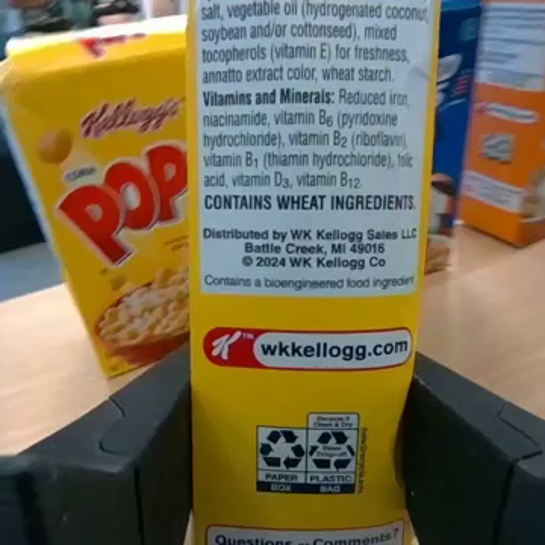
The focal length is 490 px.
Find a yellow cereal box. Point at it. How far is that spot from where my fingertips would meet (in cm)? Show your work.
Where the fingertips would meet: pixel (298, 362), depth ~ 11.0 cm
Yellow cereal box: pixel (90, 84), depth ~ 15.2 cm
Forward = object depth - fingertip depth = 15.2 - 11.0 = 4.2 cm
Right of the fingertips ~ -6.1 cm
Down from the fingertips ~ -7.9 cm
Distance = sqrt(forward**2 + right**2 + down**2) = sqrt(4.2**2 + (-6.1)**2 + (-7.9)**2) = 10.8 cm
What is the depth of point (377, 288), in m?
0.08
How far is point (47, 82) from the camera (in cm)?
14.7
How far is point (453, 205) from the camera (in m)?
0.23
